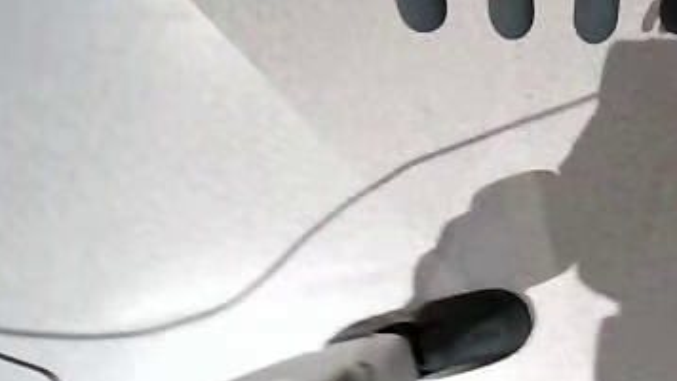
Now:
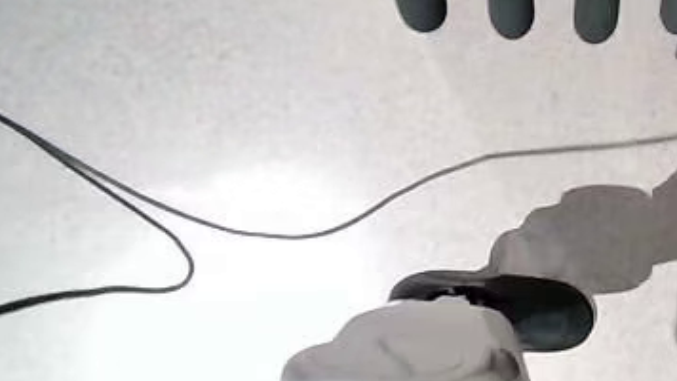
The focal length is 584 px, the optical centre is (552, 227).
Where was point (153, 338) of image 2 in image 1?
out of view
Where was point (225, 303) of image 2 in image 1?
out of view
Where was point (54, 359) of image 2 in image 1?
out of view
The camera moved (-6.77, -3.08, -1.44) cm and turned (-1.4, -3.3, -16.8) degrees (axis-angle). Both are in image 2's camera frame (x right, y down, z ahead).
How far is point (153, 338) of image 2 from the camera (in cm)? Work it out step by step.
Match in image 1: out of view, so can't triangulate
Estimated depth: about 48.7 cm
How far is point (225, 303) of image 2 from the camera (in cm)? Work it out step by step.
Match in image 1: out of view, so can't triangulate
Estimated depth: about 48.9 cm
